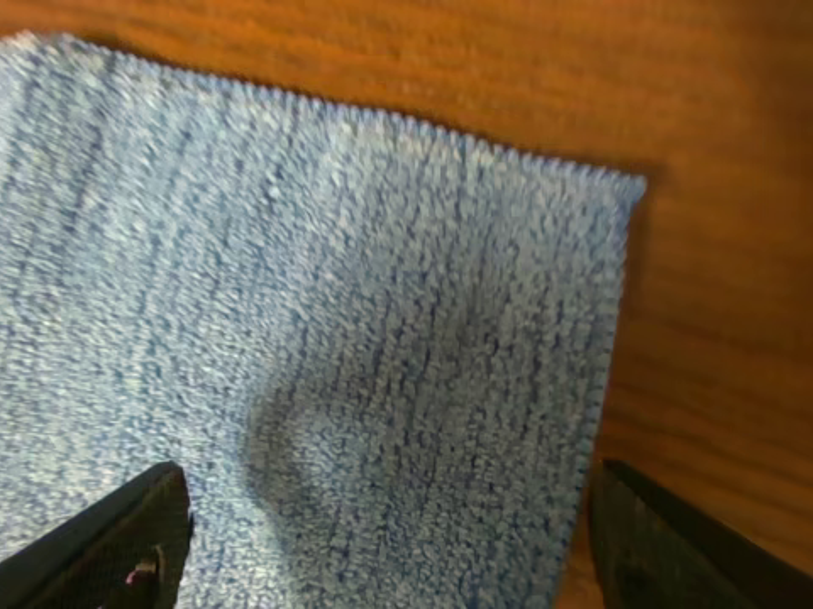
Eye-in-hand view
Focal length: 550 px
the cloth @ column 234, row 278 lateral side vs the fingertips	left
forward reach from fingertips to the cloth	0.036 metres
required vertical end effector shift to the cloth, wrist frame	up 0.027 metres
